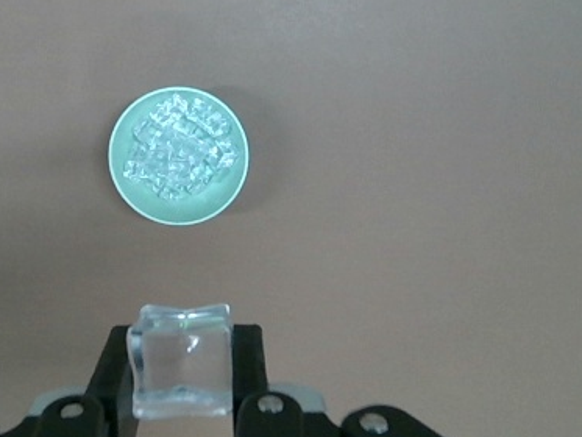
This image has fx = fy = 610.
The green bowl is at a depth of 601 millimetres.
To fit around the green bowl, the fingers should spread 136 millimetres.
